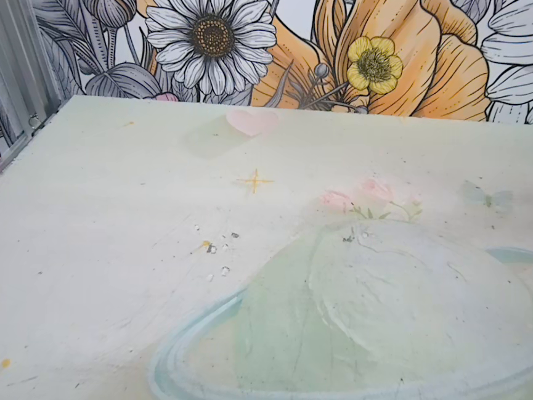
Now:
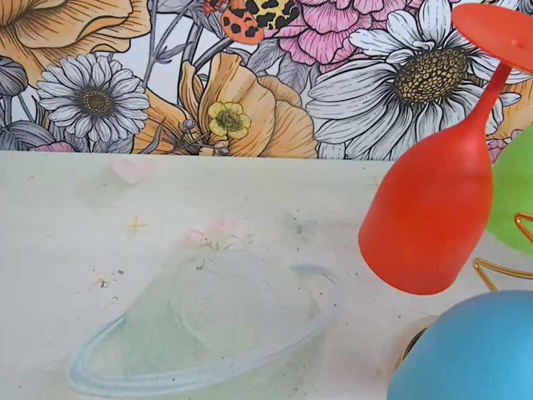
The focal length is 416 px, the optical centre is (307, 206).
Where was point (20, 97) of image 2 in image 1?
[126, 29]
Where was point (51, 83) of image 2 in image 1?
[162, 9]
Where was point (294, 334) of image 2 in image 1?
[519, 354]
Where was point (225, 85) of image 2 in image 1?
[375, 10]
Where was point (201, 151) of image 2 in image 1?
[333, 109]
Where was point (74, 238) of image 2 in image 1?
[175, 190]
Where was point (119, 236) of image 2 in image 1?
[233, 192]
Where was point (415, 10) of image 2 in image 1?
out of view
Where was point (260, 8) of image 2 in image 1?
out of view
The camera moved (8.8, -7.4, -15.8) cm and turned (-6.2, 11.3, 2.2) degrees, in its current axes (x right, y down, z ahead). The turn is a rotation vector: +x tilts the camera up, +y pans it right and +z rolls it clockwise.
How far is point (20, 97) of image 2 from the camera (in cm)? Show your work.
In image 1: (126, 29)
Lens distortion: small, but non-square pixels can throw off triangulation
Depth ~ 51.2 cm
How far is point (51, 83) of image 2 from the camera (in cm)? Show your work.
In image 1: (162, 9)
Lens distortion: small, but non-square pixels can throw off triangulation
Depth ~ 50.7 cm
